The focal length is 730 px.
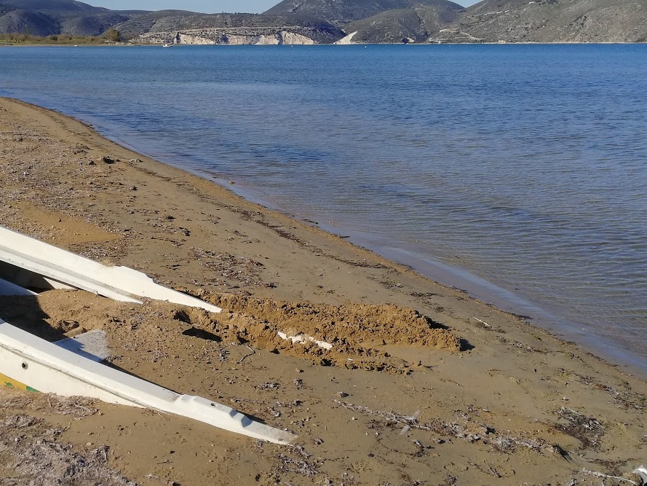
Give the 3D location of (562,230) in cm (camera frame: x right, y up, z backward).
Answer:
(354, 18, -1159)

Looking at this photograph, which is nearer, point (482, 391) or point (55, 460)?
point (55, 460)

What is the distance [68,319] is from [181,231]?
12.1 ft

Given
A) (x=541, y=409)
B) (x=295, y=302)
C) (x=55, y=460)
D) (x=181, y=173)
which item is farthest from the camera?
(x=181, y=173)

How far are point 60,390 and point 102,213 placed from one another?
5.83m

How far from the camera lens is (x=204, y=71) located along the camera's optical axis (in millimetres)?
63220

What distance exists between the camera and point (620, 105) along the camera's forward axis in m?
33.5

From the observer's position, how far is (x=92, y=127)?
22052 mm

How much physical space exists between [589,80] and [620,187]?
134 ft

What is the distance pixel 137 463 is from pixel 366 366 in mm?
2308

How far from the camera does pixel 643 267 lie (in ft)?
32.5

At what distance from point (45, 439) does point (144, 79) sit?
47.5 meters

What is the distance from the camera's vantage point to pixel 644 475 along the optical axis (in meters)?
4.79

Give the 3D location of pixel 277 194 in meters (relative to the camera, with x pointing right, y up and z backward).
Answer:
(-0.87, 0.91, -13.70)

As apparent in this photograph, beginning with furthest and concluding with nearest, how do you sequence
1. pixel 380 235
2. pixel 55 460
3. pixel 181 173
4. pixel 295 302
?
pixel 181 173
pixel 380 235
pixel 295 302
pixel 55 460

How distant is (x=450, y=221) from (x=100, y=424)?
8449 millimetres

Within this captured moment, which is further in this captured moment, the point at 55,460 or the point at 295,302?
the point at 295,302

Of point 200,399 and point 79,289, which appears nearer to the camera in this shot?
point 200,399

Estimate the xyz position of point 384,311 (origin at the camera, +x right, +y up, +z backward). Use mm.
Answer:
(554, -637, -6948)

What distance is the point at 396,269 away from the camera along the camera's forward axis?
9328 mm

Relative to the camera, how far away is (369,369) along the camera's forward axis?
19.2 feet

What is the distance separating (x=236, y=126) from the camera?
23.8 m

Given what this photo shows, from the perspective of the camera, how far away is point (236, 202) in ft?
40.6
